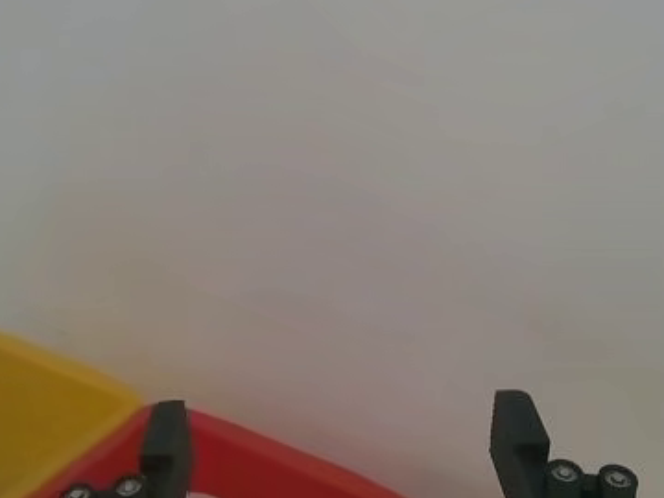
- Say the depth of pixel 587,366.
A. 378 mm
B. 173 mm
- A
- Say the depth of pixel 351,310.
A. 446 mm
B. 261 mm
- A
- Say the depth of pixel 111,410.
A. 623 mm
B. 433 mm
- B
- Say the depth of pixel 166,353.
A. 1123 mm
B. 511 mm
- B
